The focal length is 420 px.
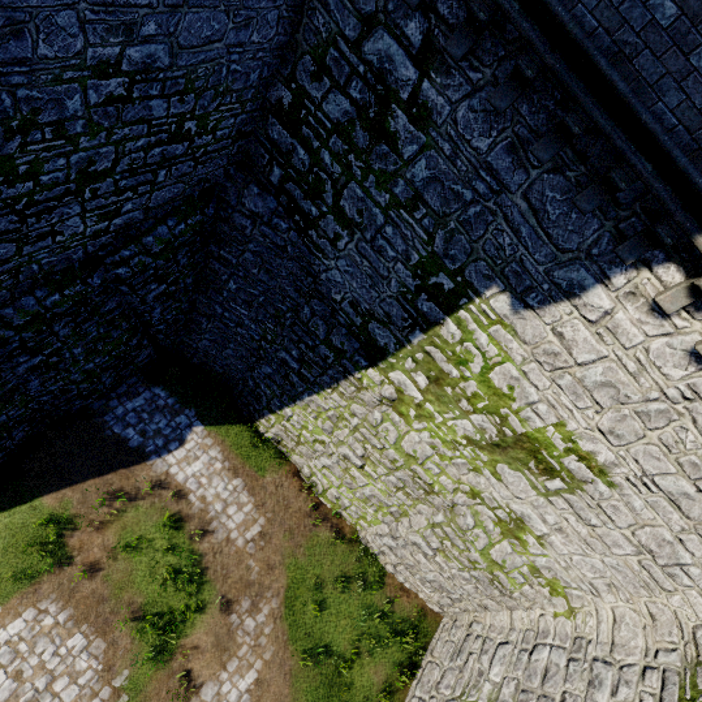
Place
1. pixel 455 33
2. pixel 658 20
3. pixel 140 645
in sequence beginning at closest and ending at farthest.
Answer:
pixel 658 20 → pixel 455 33 → pixel 140 645

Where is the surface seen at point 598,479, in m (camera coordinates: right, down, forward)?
(5.41, 2.84, 9.18)

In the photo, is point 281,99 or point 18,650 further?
point 18,650

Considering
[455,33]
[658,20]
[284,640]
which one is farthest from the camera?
[284,640]

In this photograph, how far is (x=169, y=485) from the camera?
1258 centimetres

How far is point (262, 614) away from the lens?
1253 centimetres

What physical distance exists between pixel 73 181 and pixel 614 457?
1129cm

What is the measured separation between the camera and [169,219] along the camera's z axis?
9.49m

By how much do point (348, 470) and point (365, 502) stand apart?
1366mm

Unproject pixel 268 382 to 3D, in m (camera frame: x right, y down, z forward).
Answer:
(-2.66, 1.03, 13.40)

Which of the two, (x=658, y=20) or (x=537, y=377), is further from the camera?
(x=537, y=377)

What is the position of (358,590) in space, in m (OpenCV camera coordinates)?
(0.26, 8.25, 14.16)

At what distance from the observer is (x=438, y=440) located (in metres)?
11.5

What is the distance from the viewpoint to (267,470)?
14.3 metres

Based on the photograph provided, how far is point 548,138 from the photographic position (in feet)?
20.5

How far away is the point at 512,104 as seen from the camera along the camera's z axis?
6.40 metres

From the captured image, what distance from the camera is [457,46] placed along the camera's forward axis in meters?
6.25

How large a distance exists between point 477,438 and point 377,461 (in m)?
3.54

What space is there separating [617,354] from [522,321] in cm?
169

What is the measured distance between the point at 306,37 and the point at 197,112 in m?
2.40

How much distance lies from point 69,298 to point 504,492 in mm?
11467

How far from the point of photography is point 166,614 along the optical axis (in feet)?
37.4

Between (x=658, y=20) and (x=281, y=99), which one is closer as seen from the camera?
(x=658, y=20)
